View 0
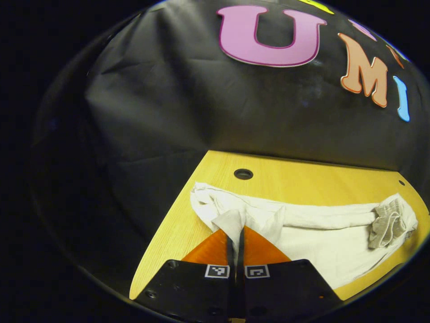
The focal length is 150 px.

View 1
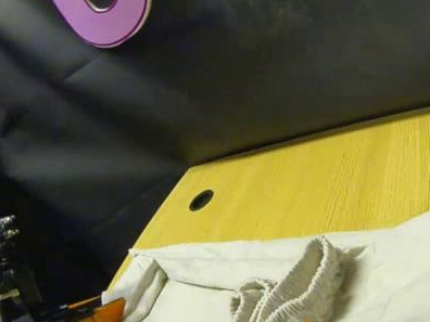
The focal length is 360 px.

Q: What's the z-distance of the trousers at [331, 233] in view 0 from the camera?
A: 15.7 centimetres
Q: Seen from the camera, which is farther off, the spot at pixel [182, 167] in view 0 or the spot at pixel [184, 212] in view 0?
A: the spot at pixel [182, 167] in view 0
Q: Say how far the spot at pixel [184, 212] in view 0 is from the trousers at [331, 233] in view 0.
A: 28.0 centimetres
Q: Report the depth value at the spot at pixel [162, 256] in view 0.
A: 15.9 centimetres
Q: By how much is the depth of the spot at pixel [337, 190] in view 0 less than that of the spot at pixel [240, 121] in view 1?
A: 33.2 centimetres
